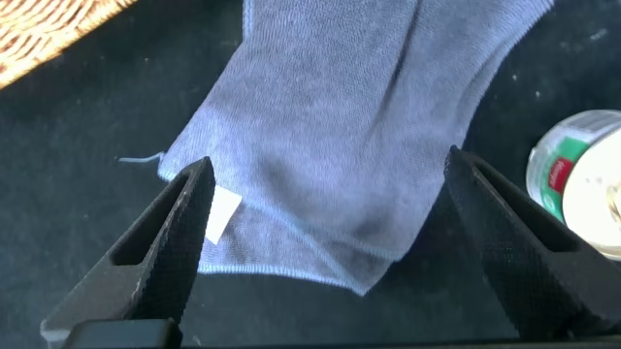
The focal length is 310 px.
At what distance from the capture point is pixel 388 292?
7.66 inches

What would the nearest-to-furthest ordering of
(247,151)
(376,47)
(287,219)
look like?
(376,47) < (247,151) < (287,219)

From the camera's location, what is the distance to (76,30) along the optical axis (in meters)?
0.157

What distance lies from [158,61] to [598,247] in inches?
9.18

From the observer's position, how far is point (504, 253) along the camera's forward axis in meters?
0.085

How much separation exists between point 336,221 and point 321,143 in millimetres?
47

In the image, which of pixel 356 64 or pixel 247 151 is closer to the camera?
pixel 356 64

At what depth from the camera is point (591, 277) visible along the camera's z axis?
0.066m

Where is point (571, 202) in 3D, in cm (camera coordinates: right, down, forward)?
(11.8, 1.3, 13.7)

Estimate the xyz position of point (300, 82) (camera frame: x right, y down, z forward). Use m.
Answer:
(-0.002, -0.041, 0.141)

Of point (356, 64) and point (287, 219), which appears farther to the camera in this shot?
point (287, 219)

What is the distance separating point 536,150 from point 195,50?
7.34 inches

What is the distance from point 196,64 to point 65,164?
104 millimetres

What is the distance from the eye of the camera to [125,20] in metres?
0.161

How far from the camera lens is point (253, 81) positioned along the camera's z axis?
143mm

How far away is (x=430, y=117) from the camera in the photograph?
151mm

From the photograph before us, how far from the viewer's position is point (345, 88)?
0.139 metres
